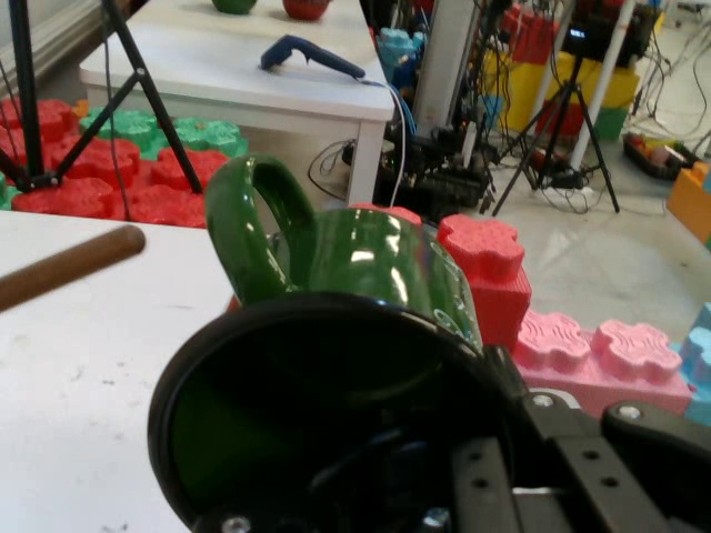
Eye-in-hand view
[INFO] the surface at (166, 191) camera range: 1033 millimeters
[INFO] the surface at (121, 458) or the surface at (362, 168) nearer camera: The surface at (121, 458)
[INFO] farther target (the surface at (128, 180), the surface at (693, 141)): The surface at (693, 141)
